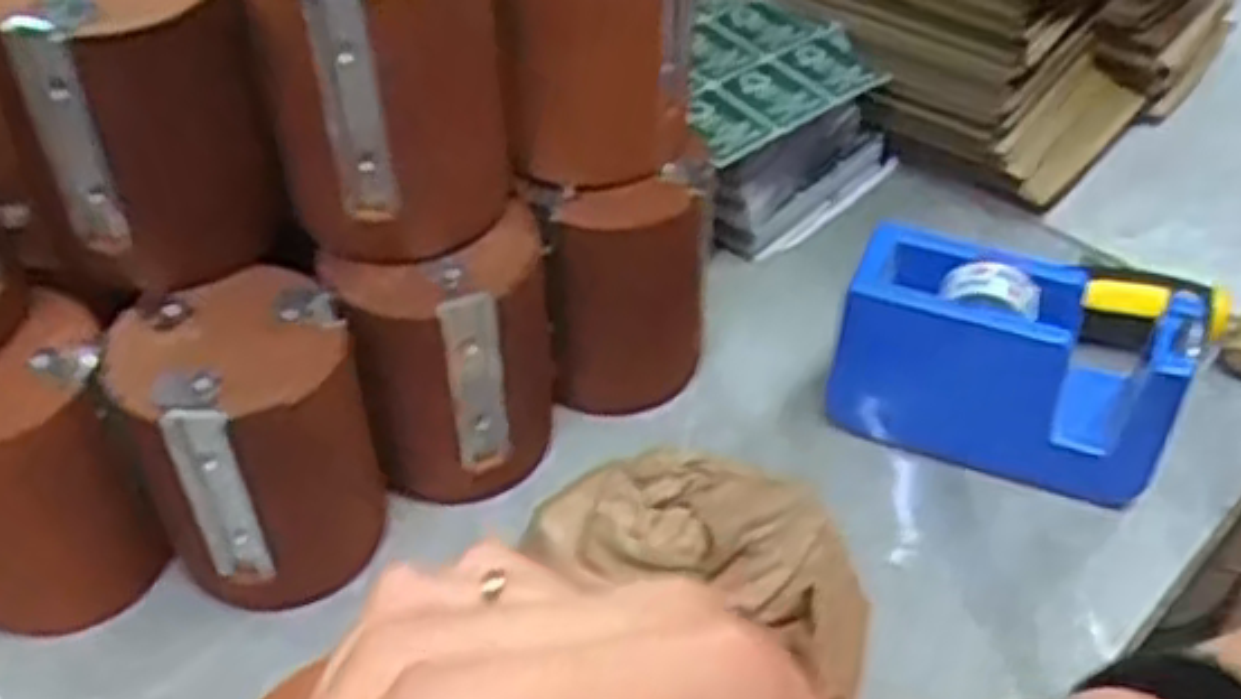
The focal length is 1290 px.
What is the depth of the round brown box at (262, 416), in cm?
45.7
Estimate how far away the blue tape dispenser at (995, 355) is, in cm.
50.2
